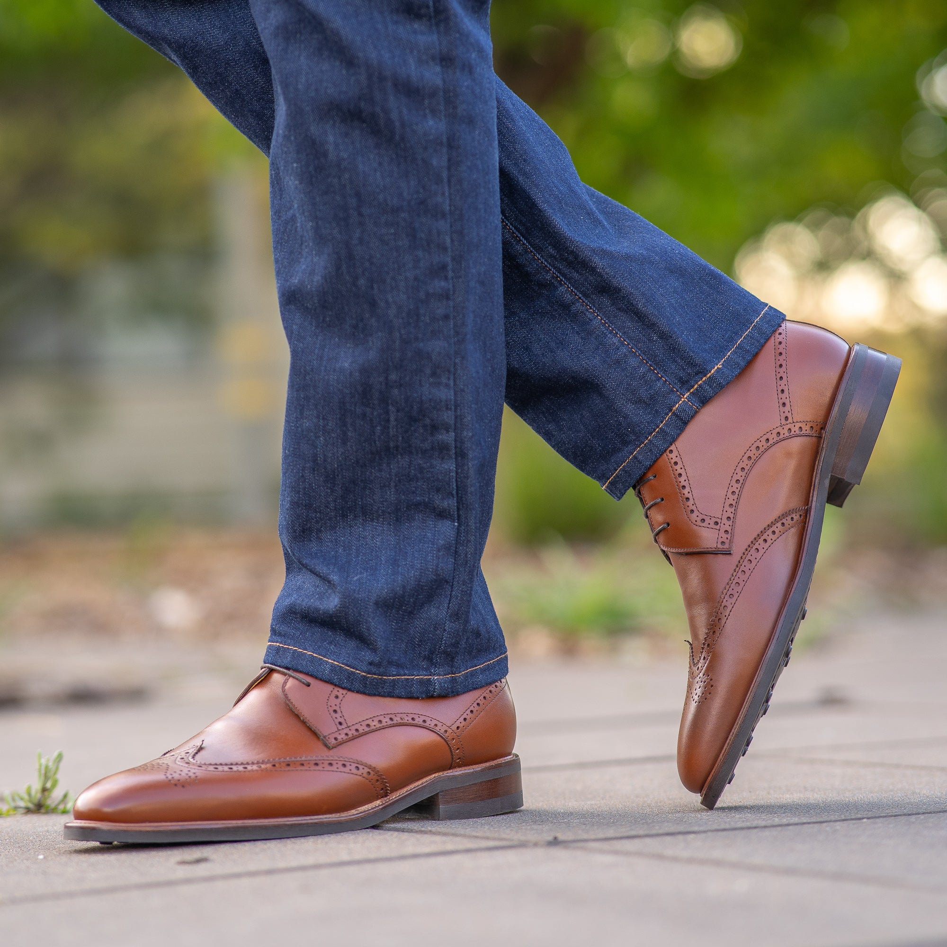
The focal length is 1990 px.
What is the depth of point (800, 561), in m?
1.243
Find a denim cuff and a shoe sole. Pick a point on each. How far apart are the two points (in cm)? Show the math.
Denim cuff: at (384, 680), depth ~ 119.8 cm
Shoe sole: at (826, 488), depth ~ 126.8 cm
Difference in the image plane ~ 30.0 cm
Depth difference = 126.8 - 119.8 = 7.0 cm
Total distance = sqrt(difference in the image plane**2 + depth difference**2) = sqrt(30.0**2 + 7.0**2) = 30.8 cm
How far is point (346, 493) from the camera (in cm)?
119.5
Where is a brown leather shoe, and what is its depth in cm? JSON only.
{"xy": [756, 522], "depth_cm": 125.1}
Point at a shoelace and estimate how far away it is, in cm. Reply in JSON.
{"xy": [647, 507], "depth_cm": 127.2}
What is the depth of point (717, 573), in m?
1.246
